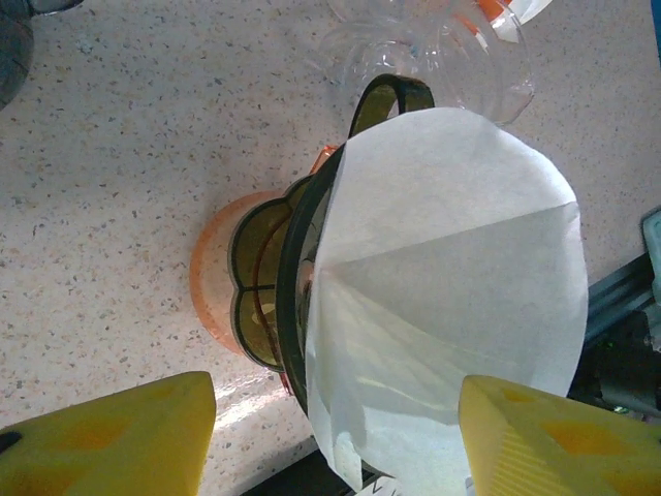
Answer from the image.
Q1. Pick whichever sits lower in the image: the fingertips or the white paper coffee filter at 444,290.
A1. the fingertips

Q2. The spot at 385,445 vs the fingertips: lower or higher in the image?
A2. lower

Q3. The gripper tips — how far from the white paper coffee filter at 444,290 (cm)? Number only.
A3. 4.6

